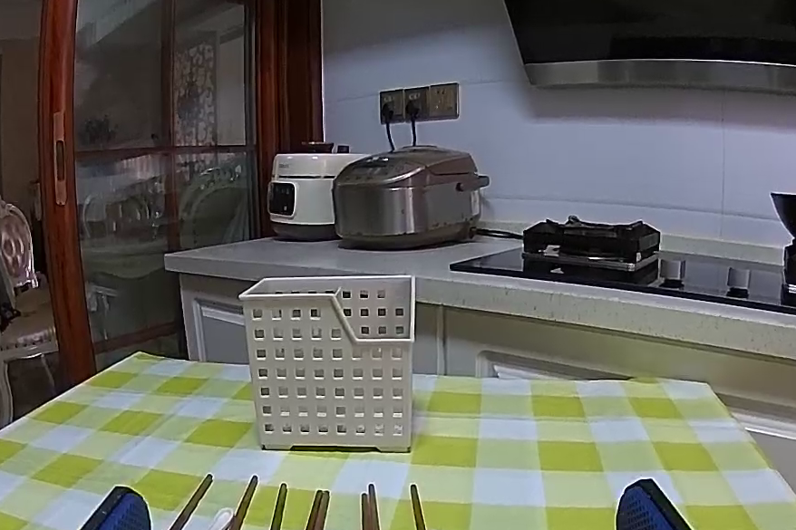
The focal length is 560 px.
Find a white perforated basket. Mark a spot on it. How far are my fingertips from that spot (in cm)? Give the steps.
Where the fingertips would meet: at (389, 489), depth ≈ 12.9 cm
White perforated basket: at (331, 370), depth ≈ 48.1 cm
Ahead = object depth - fingertip depth = 48.1 - 12.9 = 35.2 cm
Right of the fingertips ≈ -4.7 cm
Down from the fingertips ≈ -0.7 cm
Total distance = √(ahead² + right² + down²) = √(35.2² + (-4.7)² + (-0.7)²) = 35.5 cm
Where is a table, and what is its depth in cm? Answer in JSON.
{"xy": [572, 460], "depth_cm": 47.3}
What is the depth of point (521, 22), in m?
1.05
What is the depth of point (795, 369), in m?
0.54
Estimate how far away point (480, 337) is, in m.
0.82
